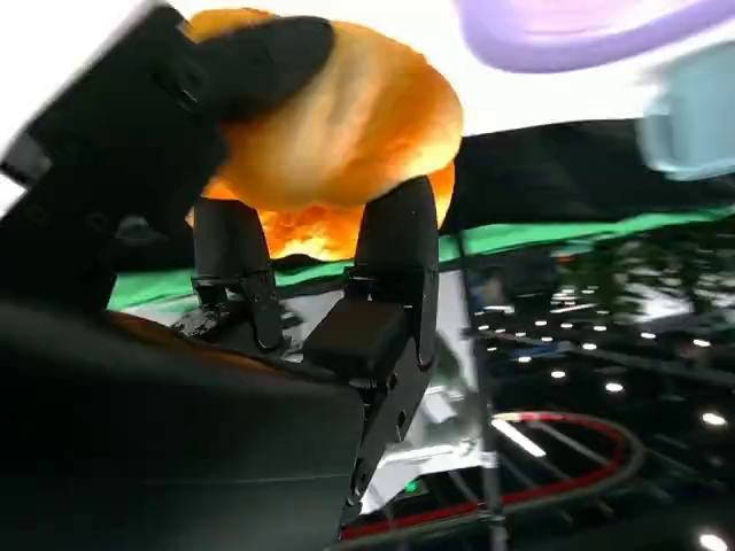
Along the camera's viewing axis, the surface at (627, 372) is 4.64 m out.
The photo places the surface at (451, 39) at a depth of 0.28 m.
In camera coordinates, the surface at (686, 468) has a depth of 3.60 m.
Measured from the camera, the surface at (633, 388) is 4.61 m away.
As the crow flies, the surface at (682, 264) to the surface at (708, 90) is 3.83 m.
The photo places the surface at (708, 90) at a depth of 0.36 m.
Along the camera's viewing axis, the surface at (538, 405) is 4.68 m out.
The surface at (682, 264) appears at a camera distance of 3.49 m.
